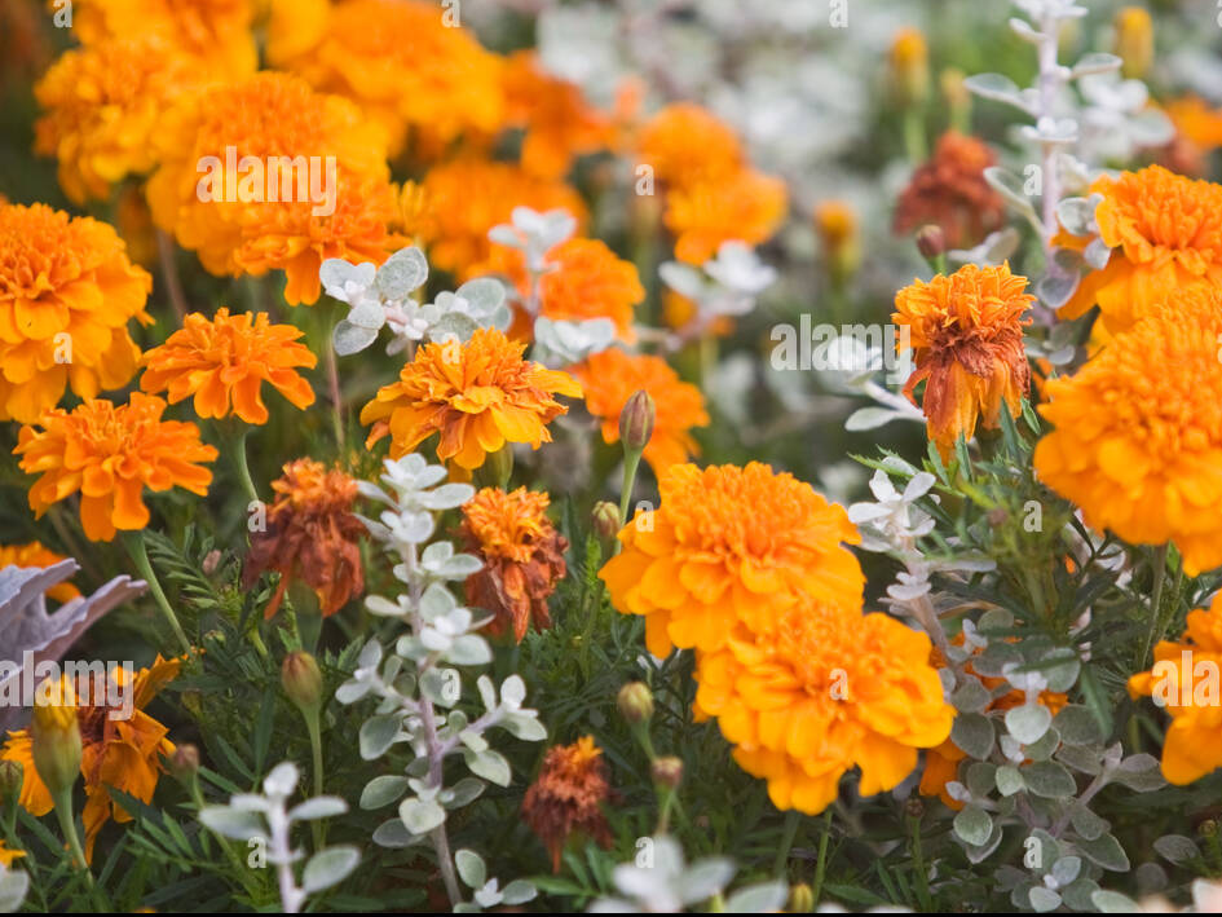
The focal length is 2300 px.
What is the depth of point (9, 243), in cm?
54.3
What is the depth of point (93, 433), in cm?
51.9
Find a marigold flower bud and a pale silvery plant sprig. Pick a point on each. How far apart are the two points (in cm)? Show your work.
Marigold flower bud: pixel (56, 741), depth ~ 48.5 cm
Pale silvery plant sprig: pixel (427, 669), depth ~ 49.3 cm
Offset across the image ~ 7.8 cm
Depth offset = 49.3 - 48.5 = 0.8 cm
Total distance = sqrt(offset across the image**2 + depth offset**2) = sqrt(7.8**2 + 0.8**2) = 7.8 cm
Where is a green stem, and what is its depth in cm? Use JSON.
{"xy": [155, 586], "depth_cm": 52.3}
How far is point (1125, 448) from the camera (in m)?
0.465
